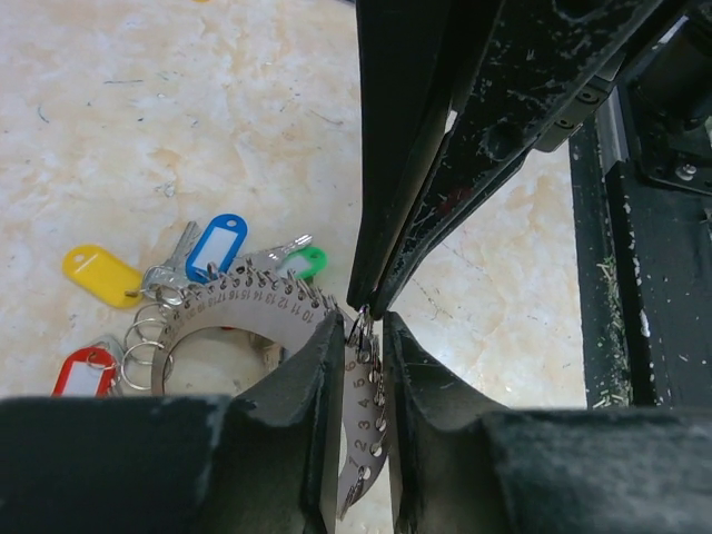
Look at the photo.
(1) As the picture shows it, must the yellow-tagged key be moved right or left so that it lines up with the unmoving gripper? Format: JSON
Solution: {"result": "right"}
(2) The red tag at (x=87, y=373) remains still. In the picture, must the yellow-tagged key travel down or up to get to it? Format: JSON
Solution: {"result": "down"}
(3) Quick one: is the gripper right or left of the red tag in the frame? Format: JSON
Solution: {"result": "right"}
